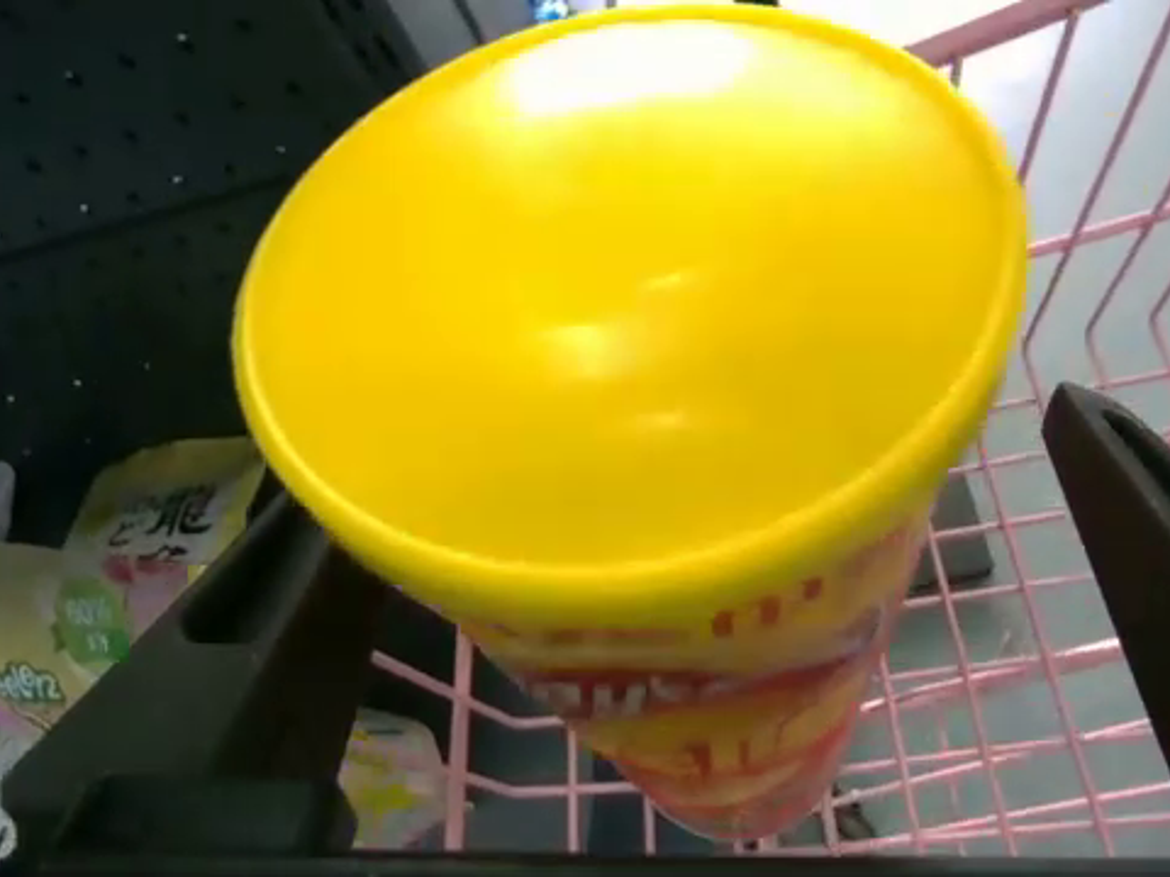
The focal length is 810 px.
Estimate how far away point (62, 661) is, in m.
0.234
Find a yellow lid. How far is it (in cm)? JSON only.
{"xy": [630, 308], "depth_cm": 6.4}
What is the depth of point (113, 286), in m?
0.377
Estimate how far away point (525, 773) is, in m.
0.370
